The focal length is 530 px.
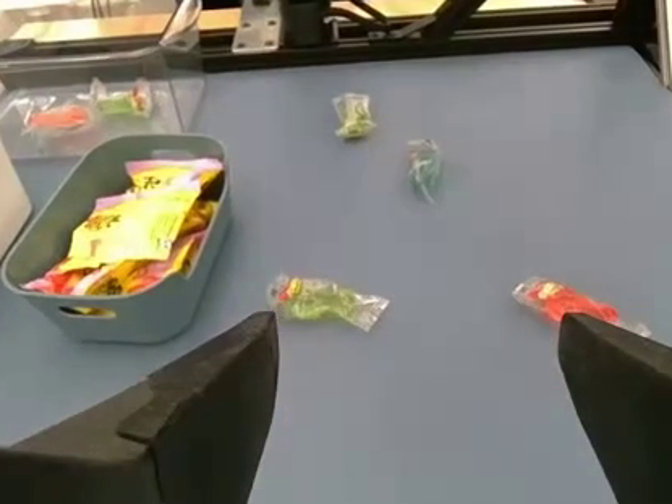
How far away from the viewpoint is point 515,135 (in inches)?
18.22

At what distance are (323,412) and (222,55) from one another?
432 millimetres

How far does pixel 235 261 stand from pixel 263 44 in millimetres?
310

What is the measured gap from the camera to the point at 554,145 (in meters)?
0.448

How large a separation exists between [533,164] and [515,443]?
24.9cm

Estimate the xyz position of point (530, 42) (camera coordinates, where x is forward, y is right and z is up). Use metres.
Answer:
(0.571, 0.217, 0.233)

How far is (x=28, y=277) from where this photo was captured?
0.329 meters

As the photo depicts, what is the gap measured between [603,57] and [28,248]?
56.8cm

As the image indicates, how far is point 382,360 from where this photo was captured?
0.314 m

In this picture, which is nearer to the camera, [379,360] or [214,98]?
[379,360]

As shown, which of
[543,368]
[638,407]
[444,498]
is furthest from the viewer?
[543,368]

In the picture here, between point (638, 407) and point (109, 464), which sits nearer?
point (109, 464)

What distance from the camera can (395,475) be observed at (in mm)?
265

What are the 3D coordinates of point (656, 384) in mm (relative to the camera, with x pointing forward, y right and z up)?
(72, 46, -19)

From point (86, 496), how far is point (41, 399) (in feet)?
1.031

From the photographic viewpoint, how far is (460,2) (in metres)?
0.550

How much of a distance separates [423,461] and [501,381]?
0.066m

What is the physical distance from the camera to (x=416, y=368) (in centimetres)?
30.8

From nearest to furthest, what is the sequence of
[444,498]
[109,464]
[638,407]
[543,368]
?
1. [109,464]
2. [638,407]
3. [444,498]
4. [543,368]

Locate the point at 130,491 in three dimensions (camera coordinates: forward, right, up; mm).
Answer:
(56, -21, -25)

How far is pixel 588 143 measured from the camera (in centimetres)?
44.6

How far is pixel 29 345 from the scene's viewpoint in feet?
1.138
